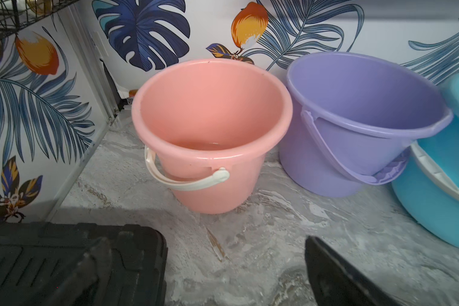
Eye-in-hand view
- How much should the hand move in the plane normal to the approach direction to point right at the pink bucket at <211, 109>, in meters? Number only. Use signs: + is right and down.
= (0.004, 0.039)
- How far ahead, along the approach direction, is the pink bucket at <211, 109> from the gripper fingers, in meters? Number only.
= 0.288
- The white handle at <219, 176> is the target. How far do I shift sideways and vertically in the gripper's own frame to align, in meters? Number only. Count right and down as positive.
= (0.011, 0.039)
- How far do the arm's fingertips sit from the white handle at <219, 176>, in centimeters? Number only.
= 11.2
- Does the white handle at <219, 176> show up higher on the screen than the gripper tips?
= yes
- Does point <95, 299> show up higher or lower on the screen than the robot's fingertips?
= lower
